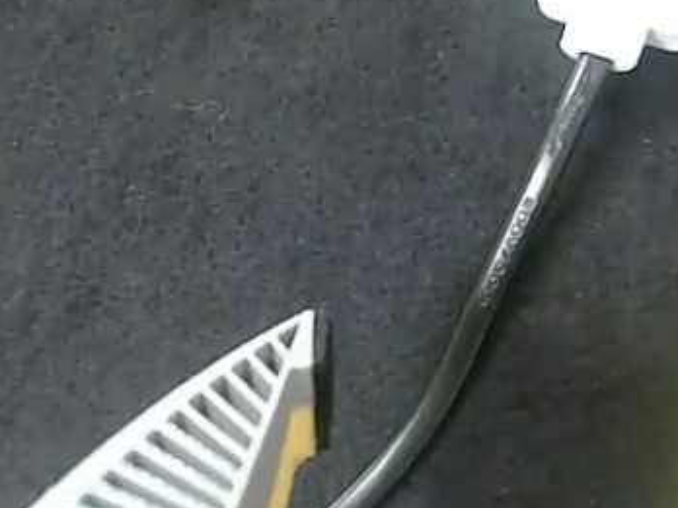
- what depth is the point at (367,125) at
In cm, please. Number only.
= 15.6
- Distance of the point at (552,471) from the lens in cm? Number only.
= 14.2
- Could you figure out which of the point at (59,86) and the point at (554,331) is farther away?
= point at (59,86)
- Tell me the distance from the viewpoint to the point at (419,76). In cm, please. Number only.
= 15.4
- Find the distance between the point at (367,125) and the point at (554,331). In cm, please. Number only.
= 4.8
